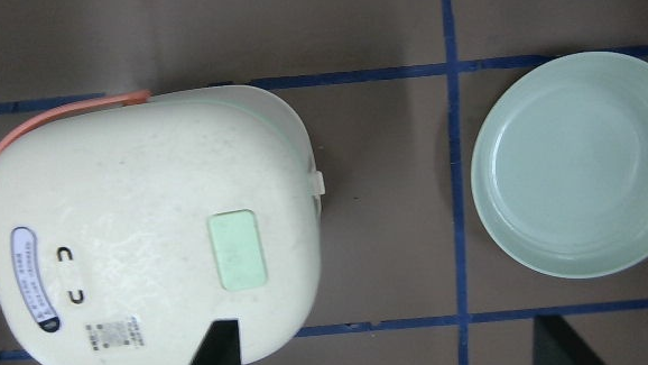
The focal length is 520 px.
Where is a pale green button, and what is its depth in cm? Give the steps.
Position in the image: (234, 231)
Opposite edges: (229, 213), (245, 289)
Apparent span = √((245 − 229)² + (289 − 213)²) = 78 px
Actual span ≈ 4.5 cm
Distance from the camera = focal length × actual span ÷ apparent span = 520 × 4.5 ÷ 78 = 30.0 cm
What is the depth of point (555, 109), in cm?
45.1
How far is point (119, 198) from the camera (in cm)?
28.0
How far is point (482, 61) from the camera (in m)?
0.45
